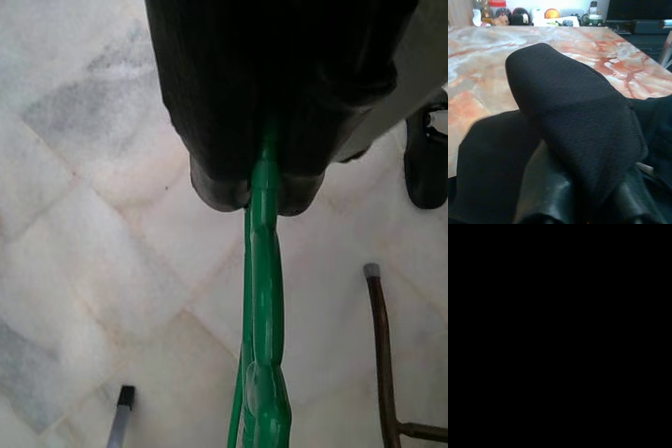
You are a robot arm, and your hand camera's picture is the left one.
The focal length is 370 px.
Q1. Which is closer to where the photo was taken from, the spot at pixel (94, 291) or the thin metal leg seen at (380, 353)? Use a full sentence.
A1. Of the spot at pixel (94, 291) and the thin metal leg seen at (380, 353), the camera is closer to the thin metal leg seen at (380, 353).

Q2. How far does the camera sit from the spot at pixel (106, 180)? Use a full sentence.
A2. The distance from the camera to the spot at pixel (106, 180) is 620 millimeters.

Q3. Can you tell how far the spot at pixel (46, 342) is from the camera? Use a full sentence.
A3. In camera coordinates, the spot at pixel (46, 342) has a depth of 629 millimeters.

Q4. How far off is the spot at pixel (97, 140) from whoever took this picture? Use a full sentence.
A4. From where the picture was taken, the spot at pixel (97, 140) is about 620 millimeters away.

